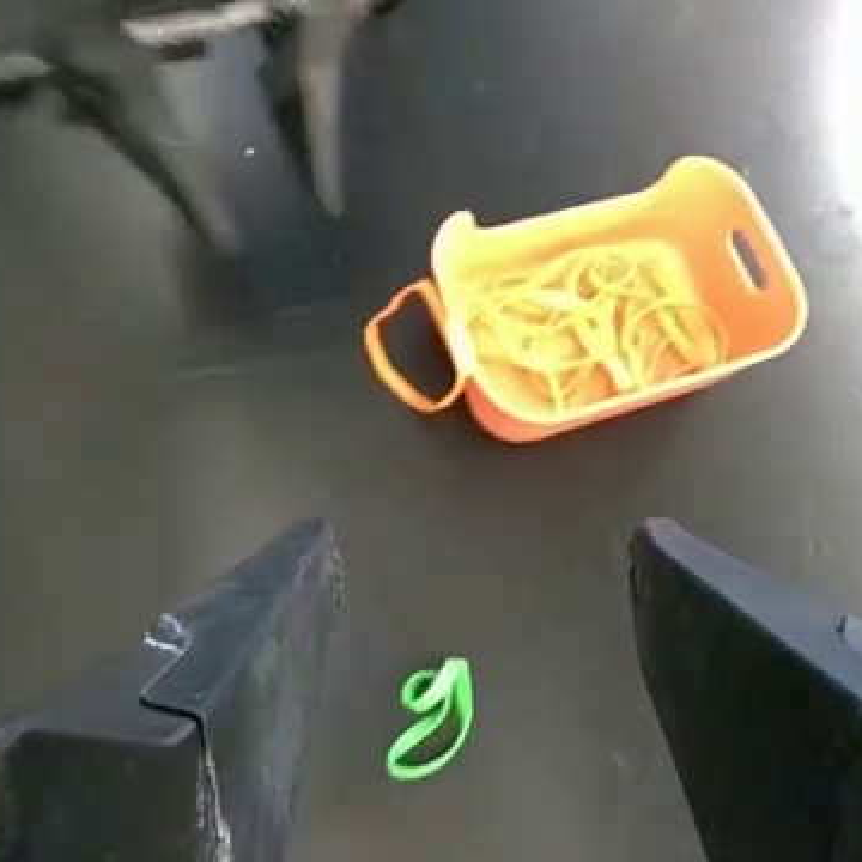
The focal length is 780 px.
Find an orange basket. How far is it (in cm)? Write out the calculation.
Location: (695, 214)
Endpoints: (373, 364), (778, 240)
Span in the image = √((778 - 373)² + (364 - 240)²) = 424 px
True span ≈ 19.3 cm
Depth = focal length · true span / span in the image = 780 · 19.3 / 424 = 35.5 cm
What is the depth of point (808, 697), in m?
0.065
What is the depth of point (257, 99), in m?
0.423
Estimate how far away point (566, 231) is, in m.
0.382
